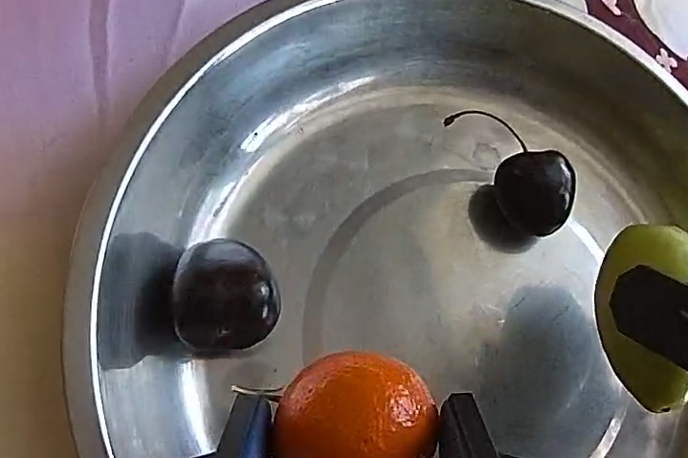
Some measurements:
How much jaw opening does the dark cherry near (221, 287) require? Round it. Don't use digits.
=> Three centimetres.
If you stretched a string from the green fruit near (663, 248) straight to the steel bowl near (296, 136), how long would it be? Round it. Don't use digits.
=> Eleven centimetres.
Is it the dark cherry near (221, 287) or the steel bowl that's closer to the camera?
=> The dark cherry.
